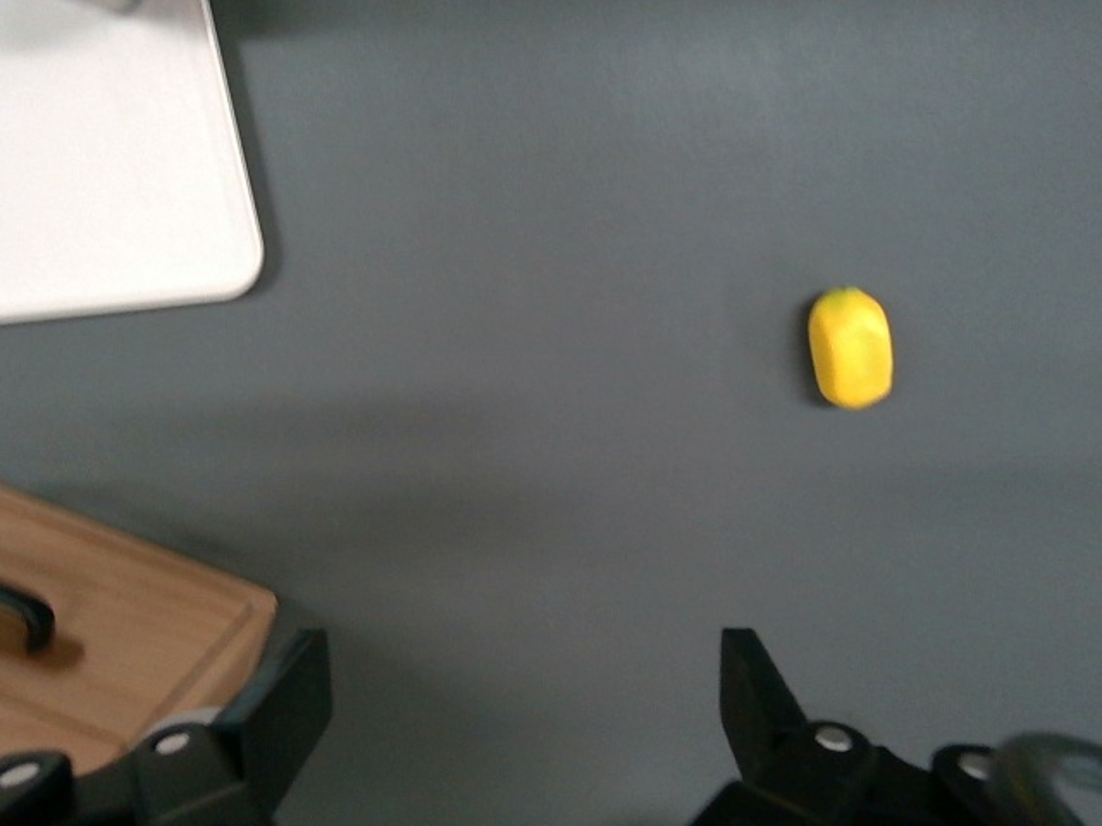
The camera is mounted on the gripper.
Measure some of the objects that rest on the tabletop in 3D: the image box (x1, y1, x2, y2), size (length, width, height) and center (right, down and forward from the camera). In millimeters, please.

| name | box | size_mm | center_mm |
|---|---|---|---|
| yellow toy fruit | [808, 287, 894, 410] | [78, 46, 48] | [198, -46, 447] |

